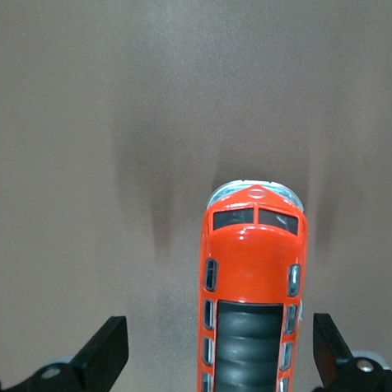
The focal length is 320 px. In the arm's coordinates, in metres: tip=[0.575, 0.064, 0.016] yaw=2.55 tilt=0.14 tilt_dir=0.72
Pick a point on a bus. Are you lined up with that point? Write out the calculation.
Bus: pixel (217, 350)
Where the gripper would land: (221, 322)
Offset right in the picture ≈ 0.002 m
Offset up in the picture ≈ 0.007 m, ignoring height (the point only appears below the landing spot because of the viewpoint)
Picture right, in the arm's axes = (cos(yaw), sin(yaw)) = (cos(2.55), sin(2.55)) = (-0.830, 0.558)
Picture up, in the arm's axes = (-sin(yaw), cos(yaw)) = (-0.558, -0.830)
Move = offset right × picture right + offset up × picture up = 0.002 × (-0.830, 0.558) + 0.007 × (-0.558, -0.830) = (-0.006, -0.005) m
Goal = tip + move = (0.575, 0.064) + (-0.006, -0.005) = (0.569, 0.059) m
Distance to move = √((-0.006)² + (-0.005)²) = 0.008 m
Lined up (within 0.02 m)? 0.008 < 0.02, so yes
